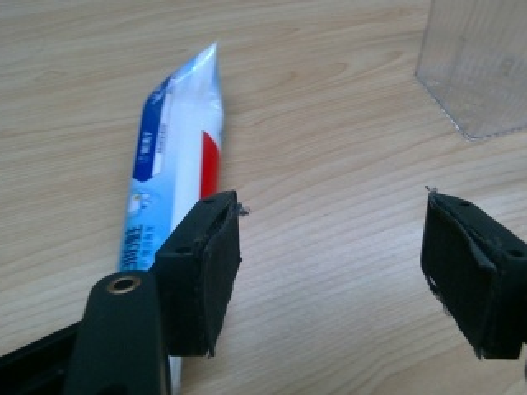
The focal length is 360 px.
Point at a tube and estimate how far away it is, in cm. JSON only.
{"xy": [172, 173], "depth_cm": 17.0}
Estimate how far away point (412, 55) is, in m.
0.292
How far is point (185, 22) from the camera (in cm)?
31.8
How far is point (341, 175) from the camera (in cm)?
21.6
